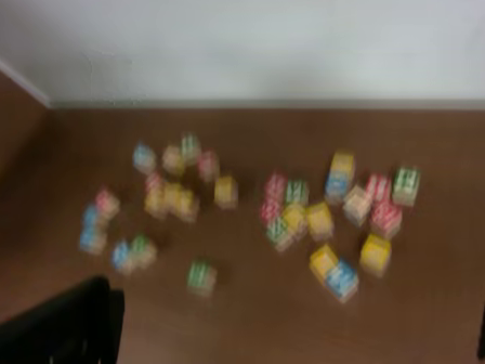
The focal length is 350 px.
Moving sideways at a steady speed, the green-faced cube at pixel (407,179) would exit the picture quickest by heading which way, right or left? right
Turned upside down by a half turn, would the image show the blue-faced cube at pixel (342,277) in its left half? yes
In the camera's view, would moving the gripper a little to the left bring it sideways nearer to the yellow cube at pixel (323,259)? no
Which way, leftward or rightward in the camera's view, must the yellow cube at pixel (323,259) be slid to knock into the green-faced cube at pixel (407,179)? rightward
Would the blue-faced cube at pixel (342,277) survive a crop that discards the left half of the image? yes
